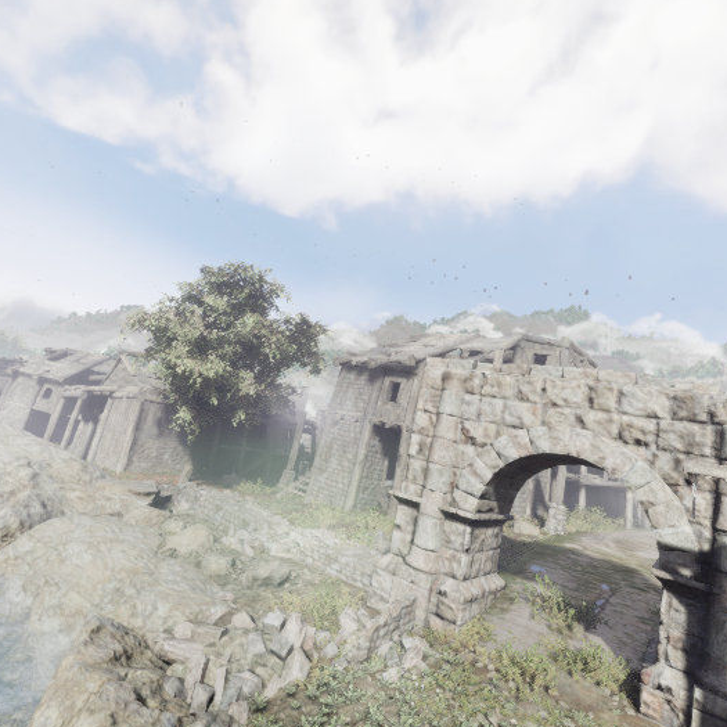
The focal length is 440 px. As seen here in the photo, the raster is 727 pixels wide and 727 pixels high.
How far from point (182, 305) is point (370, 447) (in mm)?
15250

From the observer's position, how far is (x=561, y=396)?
1041 centimetres

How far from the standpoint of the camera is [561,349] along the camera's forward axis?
21.9 meters

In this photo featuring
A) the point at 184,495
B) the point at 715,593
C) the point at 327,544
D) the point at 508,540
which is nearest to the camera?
the point at 715,593

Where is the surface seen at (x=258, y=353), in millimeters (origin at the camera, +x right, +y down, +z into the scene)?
(-6308, -545, 25928)

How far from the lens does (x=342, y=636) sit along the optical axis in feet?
31.4

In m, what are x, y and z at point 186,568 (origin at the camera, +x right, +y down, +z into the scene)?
(-4.94, 5.69, 12.19)

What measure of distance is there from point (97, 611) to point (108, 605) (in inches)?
11.7

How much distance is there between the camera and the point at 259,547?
45.8 ft

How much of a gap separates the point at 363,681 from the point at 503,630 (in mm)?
3759

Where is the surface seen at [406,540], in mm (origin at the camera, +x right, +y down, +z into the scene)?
(1047, 4500, 11489)

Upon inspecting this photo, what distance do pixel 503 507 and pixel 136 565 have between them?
391 inches

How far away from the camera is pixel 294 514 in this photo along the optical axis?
19.5 meters

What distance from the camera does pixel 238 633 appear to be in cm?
948

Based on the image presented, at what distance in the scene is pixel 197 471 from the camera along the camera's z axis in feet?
97.4

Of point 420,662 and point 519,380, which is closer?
point 420,662

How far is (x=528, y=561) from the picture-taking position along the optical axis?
49.3ft

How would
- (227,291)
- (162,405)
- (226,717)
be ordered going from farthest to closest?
(162,405) → (227,291) → (226,717)

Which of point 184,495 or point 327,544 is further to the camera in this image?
point 184,495

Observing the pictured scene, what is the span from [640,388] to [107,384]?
118 ft

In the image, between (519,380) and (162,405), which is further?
(162,405)

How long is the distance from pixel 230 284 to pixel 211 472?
43.5 ft

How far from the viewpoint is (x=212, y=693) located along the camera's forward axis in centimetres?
805
